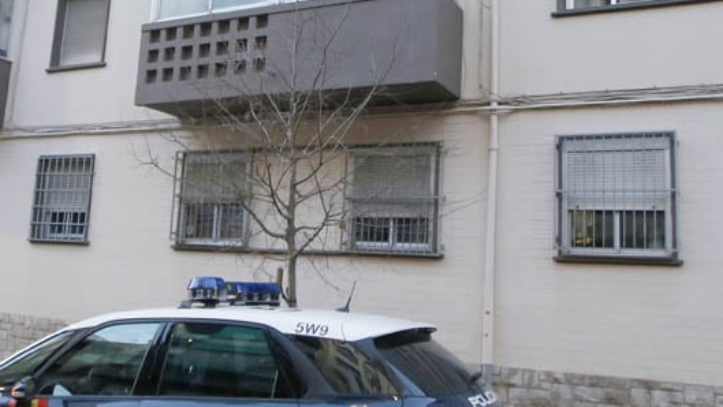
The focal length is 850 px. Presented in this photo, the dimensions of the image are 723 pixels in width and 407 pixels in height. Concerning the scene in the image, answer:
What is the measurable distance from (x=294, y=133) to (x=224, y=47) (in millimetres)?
2458

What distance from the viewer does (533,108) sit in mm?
9922

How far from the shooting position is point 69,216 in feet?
43.5

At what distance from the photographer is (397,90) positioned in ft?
33.4

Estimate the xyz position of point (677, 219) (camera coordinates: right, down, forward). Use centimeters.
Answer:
(331, 15, 912)

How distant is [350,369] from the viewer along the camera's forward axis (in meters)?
4.83

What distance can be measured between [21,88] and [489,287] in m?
8.96

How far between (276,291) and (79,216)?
739 cm

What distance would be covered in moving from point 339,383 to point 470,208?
566cm

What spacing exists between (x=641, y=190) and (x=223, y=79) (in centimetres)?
528

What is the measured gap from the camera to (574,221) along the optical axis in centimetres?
966

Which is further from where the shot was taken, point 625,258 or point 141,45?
point 141,45

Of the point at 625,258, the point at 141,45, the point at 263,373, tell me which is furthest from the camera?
the point at 141,45

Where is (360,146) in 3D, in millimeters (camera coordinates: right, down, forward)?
(-24, -735, 10801)

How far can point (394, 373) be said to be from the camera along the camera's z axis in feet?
15.7

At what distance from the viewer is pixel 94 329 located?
5.61 meters

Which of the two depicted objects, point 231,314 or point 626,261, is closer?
point 231,314

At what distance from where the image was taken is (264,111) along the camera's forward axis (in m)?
10.6

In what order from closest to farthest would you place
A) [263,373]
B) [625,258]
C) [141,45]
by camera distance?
[263,373], [625,258], [141,45]

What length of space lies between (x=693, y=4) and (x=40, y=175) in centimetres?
1006

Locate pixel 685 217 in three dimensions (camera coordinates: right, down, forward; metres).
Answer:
(3.39, 0.13, 9.10)

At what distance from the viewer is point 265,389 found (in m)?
4.92
